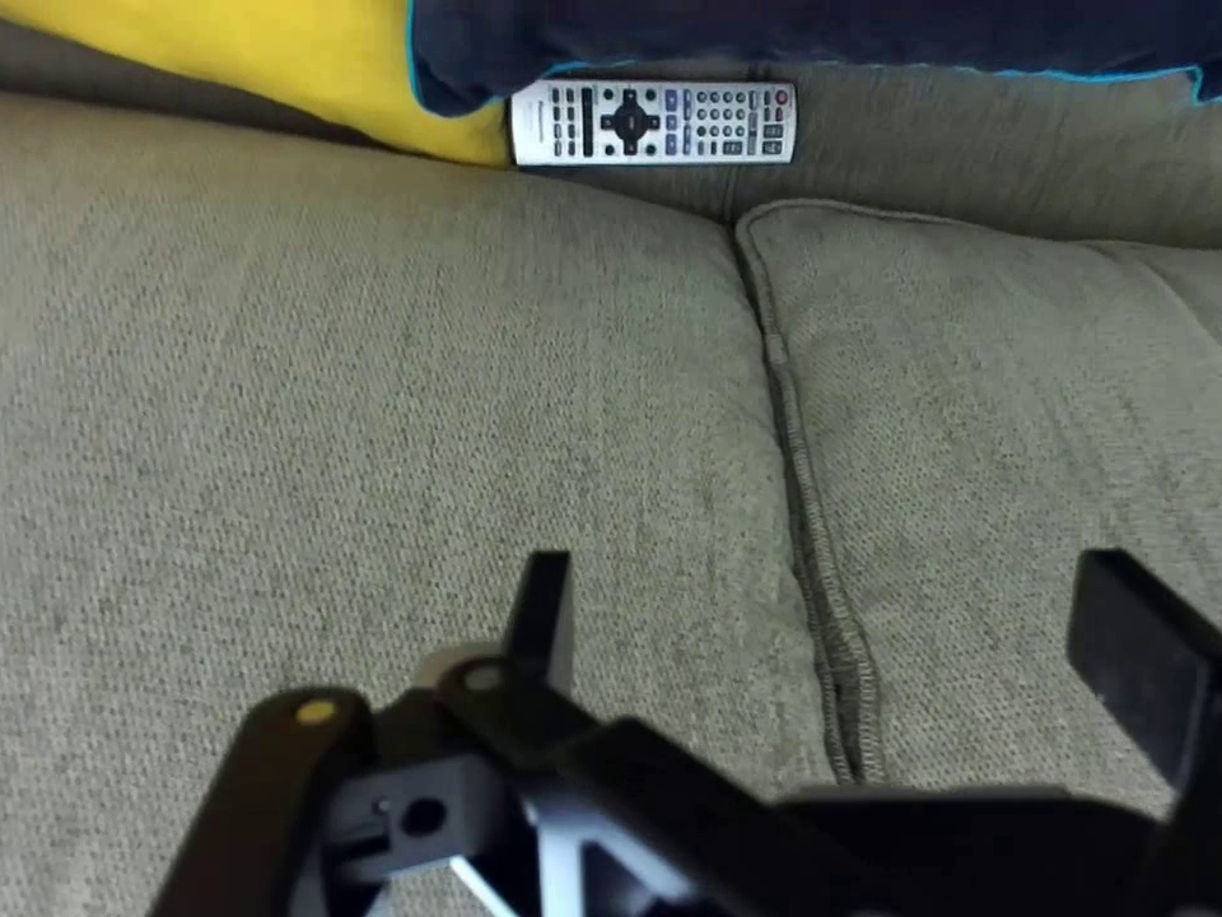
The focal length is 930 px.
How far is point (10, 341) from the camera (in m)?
0.380
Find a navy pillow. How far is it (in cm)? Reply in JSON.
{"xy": [485, 42], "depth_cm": 42.4}
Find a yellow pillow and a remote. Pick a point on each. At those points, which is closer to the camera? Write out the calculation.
Yellow pillow: at (316, 52), depth ≈ 47.9 cm
Remote: at (587, 122), depth ≈ 58.0 cm
Comparison: 47.9 < 58.0
Answer: yellow pillow
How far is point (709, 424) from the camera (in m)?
0.462
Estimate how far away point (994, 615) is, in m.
0.421
